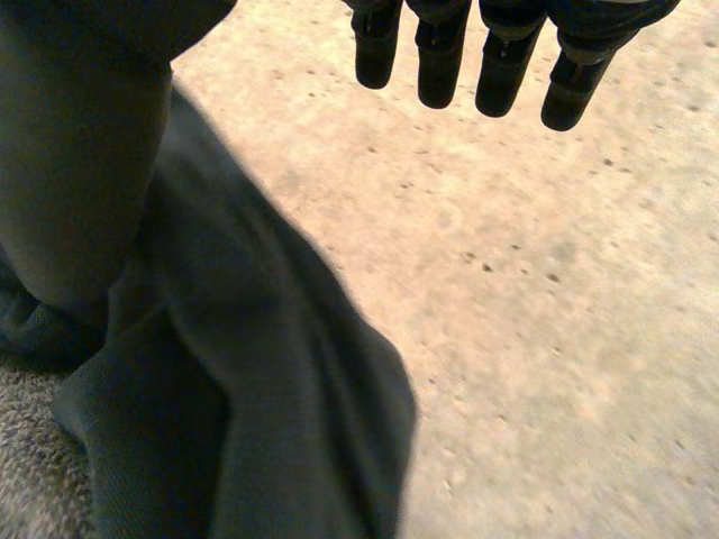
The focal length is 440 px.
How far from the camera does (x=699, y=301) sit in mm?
482

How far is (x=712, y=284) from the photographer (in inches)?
18.93

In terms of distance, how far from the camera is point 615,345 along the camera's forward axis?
1.606 feet

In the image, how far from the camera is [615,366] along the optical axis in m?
0.489

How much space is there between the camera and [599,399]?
49.0 centimetres

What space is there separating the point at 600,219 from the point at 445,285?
188 mm

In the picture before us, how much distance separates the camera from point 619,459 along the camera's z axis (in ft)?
1.593

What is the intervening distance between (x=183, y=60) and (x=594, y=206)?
52.2cm

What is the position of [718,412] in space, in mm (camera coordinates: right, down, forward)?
(395, 160, 477)

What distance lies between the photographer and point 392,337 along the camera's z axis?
0.513 meters

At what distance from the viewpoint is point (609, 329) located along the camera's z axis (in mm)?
490

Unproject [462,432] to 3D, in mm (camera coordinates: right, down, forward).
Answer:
(122, 191, 503)

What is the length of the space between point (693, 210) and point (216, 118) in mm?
560

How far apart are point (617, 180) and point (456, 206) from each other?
181mm
